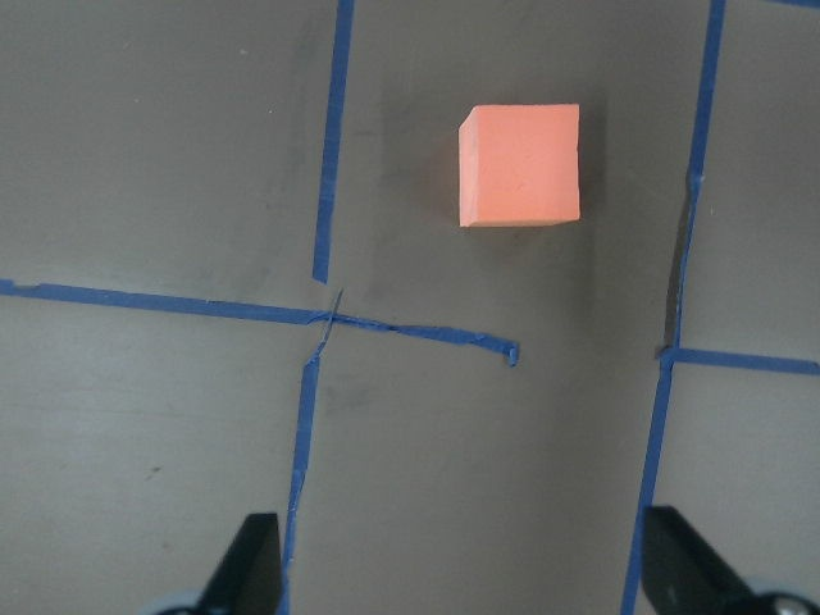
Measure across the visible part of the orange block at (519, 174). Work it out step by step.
True span ~ 6.5 cm
Opposite edges: (518, 105), (520, 225)
Apparent span = sqrt((520 - 518)**2 + (225 - 105)**2) = 120 px
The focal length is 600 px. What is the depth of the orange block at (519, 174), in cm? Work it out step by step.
Distance = focal length * true span / apparent span = 600 * 6.5 / 120 = 32.5 cm
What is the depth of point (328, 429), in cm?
39.4
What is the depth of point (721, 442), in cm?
41.1
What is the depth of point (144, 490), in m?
0.39
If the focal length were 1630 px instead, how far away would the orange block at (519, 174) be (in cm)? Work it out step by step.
Distance = focal length * true span / apparent span = 1630 * 6.5 / 120 = 88.3 cm
